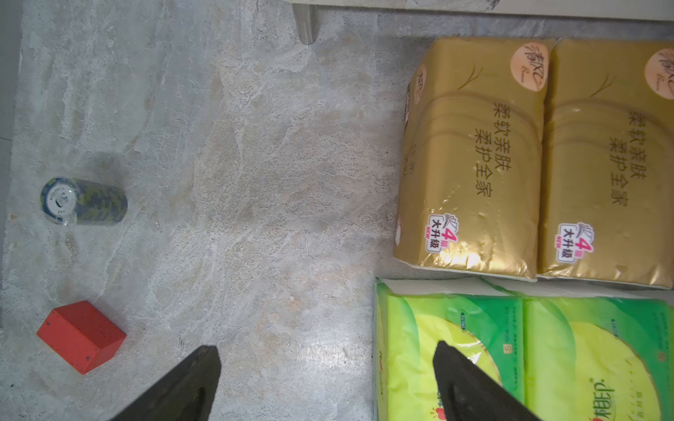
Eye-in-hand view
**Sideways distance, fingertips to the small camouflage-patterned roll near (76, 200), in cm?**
21.2 cm to the left

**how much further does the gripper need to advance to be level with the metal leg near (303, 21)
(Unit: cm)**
20.3 cm

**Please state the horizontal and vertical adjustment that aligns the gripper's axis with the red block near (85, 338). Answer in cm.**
21.9 cm to the left, 9.7 cm down

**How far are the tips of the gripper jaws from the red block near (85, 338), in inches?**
9.9 in

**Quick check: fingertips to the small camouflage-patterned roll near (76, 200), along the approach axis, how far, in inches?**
4.8 in

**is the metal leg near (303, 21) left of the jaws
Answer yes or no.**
Yes

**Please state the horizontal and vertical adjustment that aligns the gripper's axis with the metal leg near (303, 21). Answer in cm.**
2.3 cm to the left, 14.1 cm up

